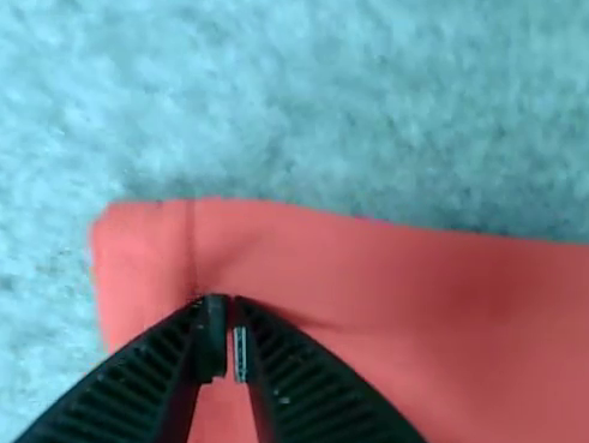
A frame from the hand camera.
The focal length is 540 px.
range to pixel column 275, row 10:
10 cm
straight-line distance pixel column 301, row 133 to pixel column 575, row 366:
9 cm
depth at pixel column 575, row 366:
13 cm
